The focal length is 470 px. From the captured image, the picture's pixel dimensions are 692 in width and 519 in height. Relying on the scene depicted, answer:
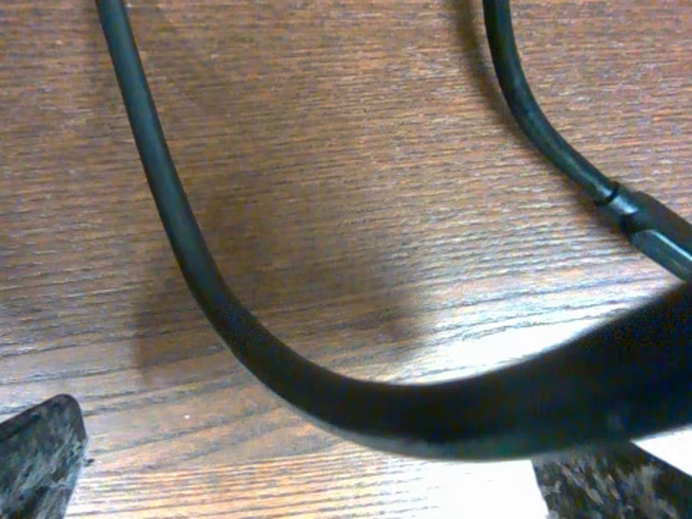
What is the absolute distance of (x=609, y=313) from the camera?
5.14 inches

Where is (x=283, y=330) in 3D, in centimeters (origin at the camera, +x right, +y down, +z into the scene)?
(-1.6, 1.8, 11.6)

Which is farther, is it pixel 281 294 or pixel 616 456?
pixel 281 294

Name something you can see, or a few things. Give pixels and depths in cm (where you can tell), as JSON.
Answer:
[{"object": "plug", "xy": [656, 229], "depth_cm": 12.3}, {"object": "black cord", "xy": [188, 247]}]

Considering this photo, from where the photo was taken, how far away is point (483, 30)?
117mm

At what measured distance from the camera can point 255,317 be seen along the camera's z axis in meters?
0.114

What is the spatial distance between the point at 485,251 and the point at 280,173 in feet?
0.183

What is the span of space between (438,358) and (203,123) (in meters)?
0.083

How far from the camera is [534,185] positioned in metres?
0.123

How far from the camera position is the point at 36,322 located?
0.349 feet

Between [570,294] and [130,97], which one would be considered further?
[570,294]

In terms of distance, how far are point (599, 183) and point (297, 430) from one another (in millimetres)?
100

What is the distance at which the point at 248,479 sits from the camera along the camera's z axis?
11.9 centimetres

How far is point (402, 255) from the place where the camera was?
120 mm

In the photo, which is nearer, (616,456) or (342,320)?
(616,456)

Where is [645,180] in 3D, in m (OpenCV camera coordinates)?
(0.079, -0.021, 0.128)

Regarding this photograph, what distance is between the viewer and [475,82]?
0.388ft

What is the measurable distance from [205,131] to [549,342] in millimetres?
104
